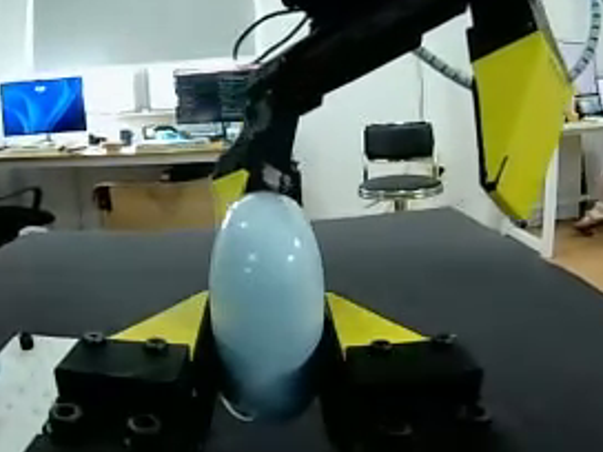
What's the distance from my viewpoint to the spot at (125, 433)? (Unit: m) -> Approximately 0.073 metres
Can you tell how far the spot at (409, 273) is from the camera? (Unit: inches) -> Approximately 18.7 inches
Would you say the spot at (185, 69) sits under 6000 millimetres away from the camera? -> Yes
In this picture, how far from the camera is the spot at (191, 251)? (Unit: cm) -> Approximately 58.2 centimetres
